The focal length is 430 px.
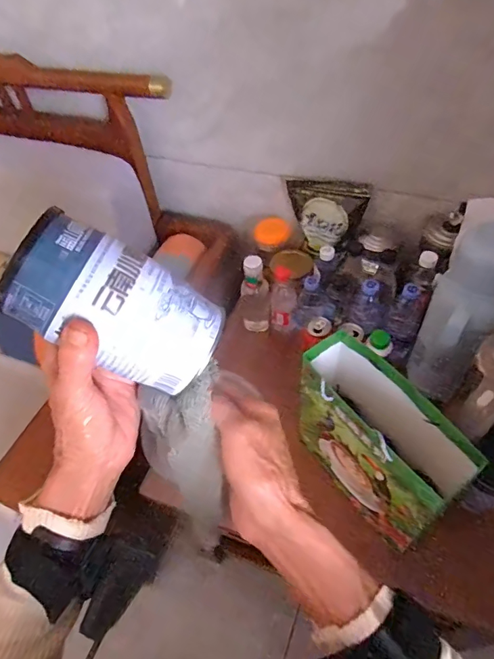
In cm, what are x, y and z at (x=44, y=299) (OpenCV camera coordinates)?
(-11.9, -1.8, 25.1)

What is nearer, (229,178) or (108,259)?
(108,259)

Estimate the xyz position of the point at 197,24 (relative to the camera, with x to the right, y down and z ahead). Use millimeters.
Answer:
(-108, -670, 942)

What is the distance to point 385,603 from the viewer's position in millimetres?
259

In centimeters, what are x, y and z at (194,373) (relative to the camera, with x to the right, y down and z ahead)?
(-3.5, 2.9, 28.5)

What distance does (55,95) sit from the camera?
1.10 metres

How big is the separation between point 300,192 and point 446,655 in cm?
92.5

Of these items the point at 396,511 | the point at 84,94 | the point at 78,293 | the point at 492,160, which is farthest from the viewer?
the point at 84,94

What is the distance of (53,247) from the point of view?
0.25 meters

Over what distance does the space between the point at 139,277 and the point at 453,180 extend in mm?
939

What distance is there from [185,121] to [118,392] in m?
0.91

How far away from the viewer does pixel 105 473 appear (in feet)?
0.99

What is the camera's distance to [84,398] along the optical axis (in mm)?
269

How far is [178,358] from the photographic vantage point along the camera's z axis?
278 mm

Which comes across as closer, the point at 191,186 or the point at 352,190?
the point at 352,190

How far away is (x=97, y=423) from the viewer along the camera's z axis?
282 millimetres

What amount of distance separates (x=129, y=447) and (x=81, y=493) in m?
0.04

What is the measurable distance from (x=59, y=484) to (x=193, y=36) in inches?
40.82

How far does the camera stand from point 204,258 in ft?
3.71

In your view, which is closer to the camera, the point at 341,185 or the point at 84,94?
the point at 341,185

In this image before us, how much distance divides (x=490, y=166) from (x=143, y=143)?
81.1 cm

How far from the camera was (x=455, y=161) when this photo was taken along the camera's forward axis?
0.96 m

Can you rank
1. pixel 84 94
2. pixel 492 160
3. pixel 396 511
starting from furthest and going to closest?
pixel 84 94
pixel 492 160
pixel 396 511
